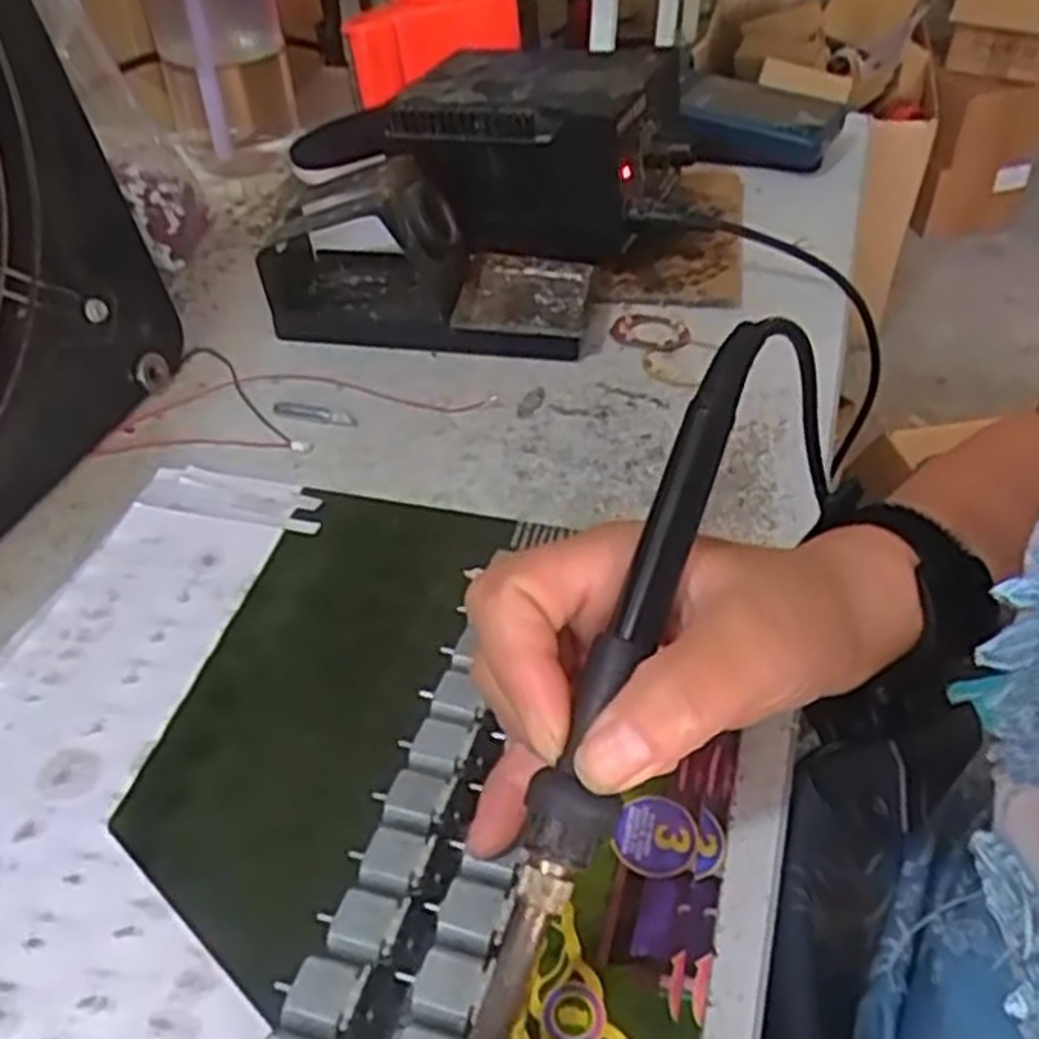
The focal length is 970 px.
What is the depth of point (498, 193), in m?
0.48
